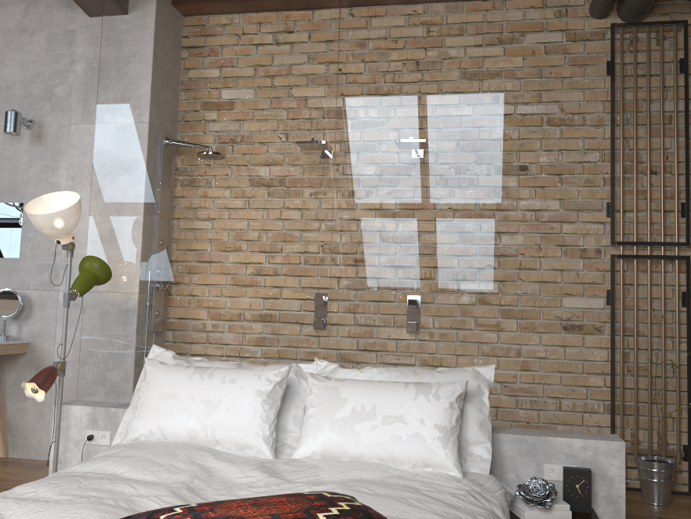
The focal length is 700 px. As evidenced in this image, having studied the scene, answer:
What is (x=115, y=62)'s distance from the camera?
397 centimetres

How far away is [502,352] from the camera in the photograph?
342 centimetres

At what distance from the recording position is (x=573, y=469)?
305 centimetres

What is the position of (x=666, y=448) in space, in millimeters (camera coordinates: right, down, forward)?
(1900, 1120, 4132)

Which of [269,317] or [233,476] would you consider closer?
[233,476]

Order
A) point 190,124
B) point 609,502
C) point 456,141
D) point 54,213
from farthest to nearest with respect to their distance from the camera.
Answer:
point 190,124, point 456,141, point 54,213, point 609,502

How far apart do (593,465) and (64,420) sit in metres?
2.62

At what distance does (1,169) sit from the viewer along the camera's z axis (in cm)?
479

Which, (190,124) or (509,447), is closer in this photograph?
(509,447)

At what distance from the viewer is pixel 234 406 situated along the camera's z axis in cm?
304

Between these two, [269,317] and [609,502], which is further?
[269,317]

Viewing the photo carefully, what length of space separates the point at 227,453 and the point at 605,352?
1817 mm

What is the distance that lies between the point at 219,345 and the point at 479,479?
155cm

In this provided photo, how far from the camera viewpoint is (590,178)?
3.40 meters

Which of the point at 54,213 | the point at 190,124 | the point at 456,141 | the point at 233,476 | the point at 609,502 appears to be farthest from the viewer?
the point at 190,124

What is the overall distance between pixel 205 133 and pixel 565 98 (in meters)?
1.91

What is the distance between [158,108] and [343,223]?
1256 mm

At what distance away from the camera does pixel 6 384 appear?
15.3 ft

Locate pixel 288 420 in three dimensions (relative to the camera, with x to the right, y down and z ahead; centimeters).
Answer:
(-26, 74, 321)

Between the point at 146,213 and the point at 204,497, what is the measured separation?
189 cm

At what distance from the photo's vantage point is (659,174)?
4.26 m

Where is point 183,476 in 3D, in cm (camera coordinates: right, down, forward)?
(-60, 81, 260)

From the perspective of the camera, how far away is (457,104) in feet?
11.7
